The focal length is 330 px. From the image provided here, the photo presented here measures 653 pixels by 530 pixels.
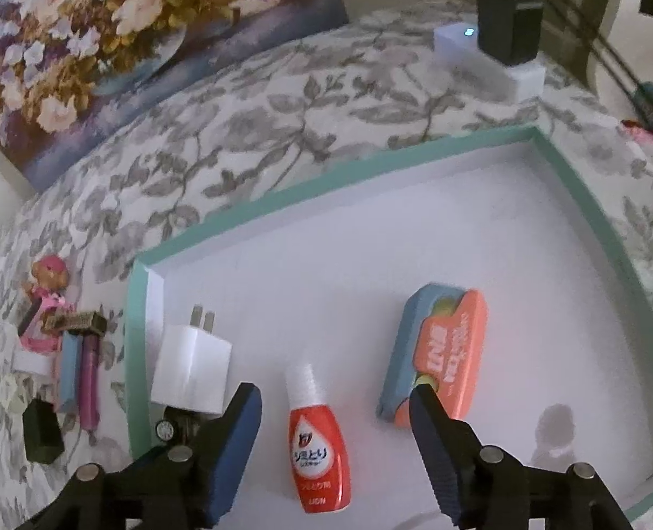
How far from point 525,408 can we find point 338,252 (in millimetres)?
140

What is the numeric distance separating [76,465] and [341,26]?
0.579 meters

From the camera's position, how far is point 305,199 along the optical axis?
0.207m

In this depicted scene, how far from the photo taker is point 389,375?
0.486ft

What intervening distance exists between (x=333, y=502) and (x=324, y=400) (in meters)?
0.051

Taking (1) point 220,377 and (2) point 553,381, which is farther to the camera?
(1) point 220,377

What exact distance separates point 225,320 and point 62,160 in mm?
498

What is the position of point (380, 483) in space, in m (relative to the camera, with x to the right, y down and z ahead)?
(0.027, 0.108, 0.137)

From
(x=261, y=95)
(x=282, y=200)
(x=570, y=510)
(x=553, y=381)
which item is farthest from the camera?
(x=261, y=95)

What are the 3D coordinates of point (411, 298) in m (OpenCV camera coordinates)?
(0.042, 0.016, 0.161)

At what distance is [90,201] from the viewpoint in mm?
340

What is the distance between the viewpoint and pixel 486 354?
0.501 ft

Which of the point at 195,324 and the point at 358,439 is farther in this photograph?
the point at 195,324

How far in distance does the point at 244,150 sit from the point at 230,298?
0.475ft

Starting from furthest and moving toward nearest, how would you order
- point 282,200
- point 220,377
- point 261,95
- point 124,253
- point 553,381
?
1. point 261,95
2. point 124,253
3. point 282,200
4. point 220,377
5. point 553,381

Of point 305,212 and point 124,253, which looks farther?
point 124,253

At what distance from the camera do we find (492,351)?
15.3 cm

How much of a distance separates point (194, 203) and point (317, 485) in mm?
235

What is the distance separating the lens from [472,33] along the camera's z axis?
9.79 inches

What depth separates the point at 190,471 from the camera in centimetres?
6.6

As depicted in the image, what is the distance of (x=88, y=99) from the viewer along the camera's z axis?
1.183 feet

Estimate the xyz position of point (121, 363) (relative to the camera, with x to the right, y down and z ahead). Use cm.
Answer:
(-16.2, 7.3, 21.7)

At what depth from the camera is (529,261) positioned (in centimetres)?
16.8
